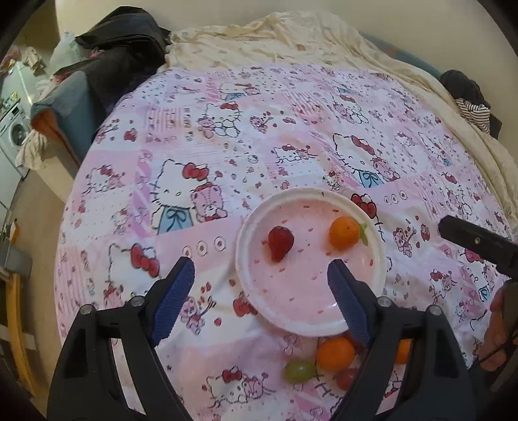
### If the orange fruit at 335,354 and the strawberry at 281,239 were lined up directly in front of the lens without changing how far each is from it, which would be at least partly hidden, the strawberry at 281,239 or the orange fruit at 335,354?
the strawberry

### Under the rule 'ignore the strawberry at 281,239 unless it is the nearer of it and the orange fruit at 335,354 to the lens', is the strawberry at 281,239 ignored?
yes

